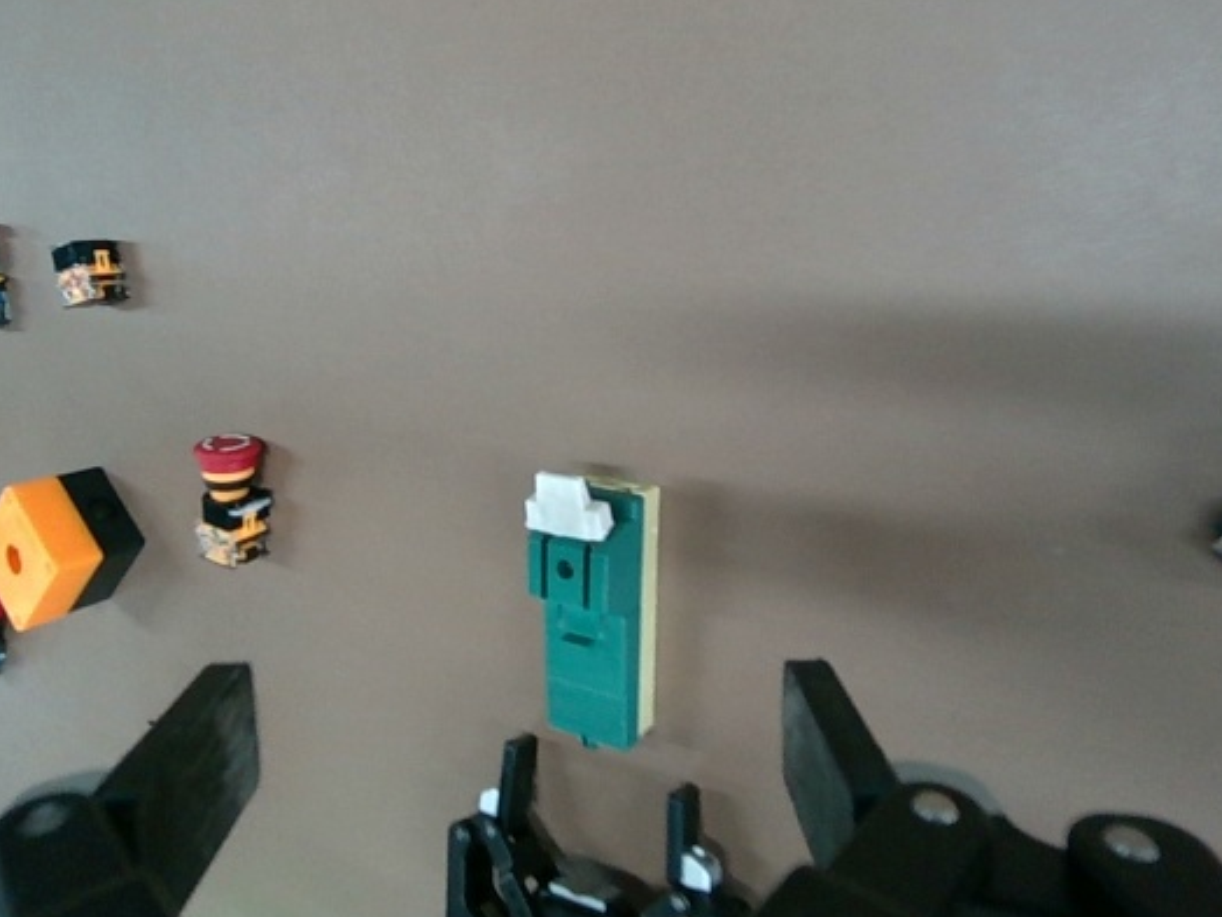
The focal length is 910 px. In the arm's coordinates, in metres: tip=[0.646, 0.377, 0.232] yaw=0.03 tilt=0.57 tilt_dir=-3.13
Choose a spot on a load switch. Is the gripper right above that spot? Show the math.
Load switch: at (595, 607)
Going straight down, the gripper lands at: (865, 454)
Gap right in the image ≈ -0.101 m
Gap up in the image ≈ -0.068 m
Image right, in the arm's axes = (cos(yaw), sin(yaw)) = (cos(0.03), sin(0.03)) = (1.000, 0.030)
Image up, in the arm's axes = (-sin(yaw), cos(yaw)) = (-0.030, 1.000)
Move = gap right × image right + gap up × image up = -0.101 × (1.000, 0.030) + (-0.068) × (-0.030, 1.000) = (-0.099, -0.071) m
New position = tip + move = (0.646, 0.377) + (-0.099, -0.071) = (0.547, 0.306) m
Length of the move = √((-0.099)² + (-0.071)²) = 0.122 m
Lined up (within 0.02 m)? 0.122 ≥ 0.02, so no
